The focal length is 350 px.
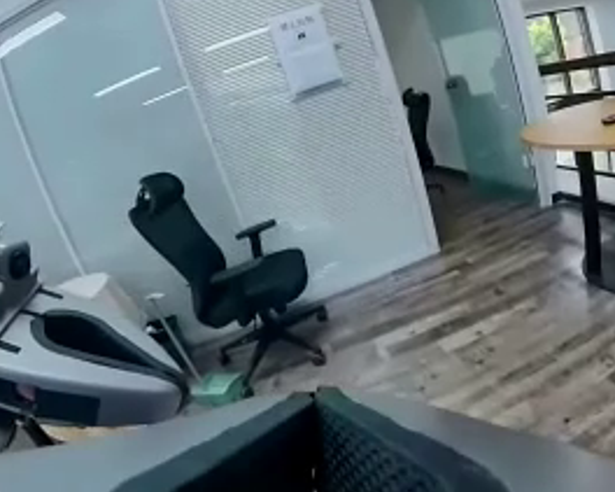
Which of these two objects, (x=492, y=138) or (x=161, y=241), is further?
(x=492, y=138)

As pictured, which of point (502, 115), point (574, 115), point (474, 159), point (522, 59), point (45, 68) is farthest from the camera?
point (474, 159)

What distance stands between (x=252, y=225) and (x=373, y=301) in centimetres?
82.3

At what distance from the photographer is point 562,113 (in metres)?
1.427

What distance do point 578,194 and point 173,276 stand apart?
2.679 m

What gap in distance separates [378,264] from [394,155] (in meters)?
0.685

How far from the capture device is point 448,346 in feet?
4.749

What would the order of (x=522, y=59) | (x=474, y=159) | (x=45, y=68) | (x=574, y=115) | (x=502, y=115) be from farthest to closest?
(x=474, y=159) > (x=502, y=115) > (x=522, y=59) > (x=45, y=68) > (x=574, y=115)

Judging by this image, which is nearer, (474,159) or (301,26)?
(301,26)

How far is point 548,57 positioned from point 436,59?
14.165 ft

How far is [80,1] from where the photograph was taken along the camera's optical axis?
155.3 cm

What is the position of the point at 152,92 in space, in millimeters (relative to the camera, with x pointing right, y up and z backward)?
(-869, 841, -1761)

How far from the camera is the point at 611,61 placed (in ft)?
4.661

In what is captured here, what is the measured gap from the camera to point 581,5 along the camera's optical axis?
14.091 ft

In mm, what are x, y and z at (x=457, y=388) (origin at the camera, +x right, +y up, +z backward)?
(561, -545, -1229)

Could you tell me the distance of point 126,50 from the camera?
65.96 inches

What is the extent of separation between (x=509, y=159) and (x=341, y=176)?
4.491ft

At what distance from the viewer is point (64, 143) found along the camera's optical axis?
1779mm

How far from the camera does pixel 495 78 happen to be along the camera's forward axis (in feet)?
6.957

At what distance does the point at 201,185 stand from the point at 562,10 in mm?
6711

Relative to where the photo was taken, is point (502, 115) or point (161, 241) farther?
point (502, 115)

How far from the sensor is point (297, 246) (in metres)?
2.088

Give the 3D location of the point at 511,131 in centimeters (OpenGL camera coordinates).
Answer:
(145.2, 79.8, -219.9)
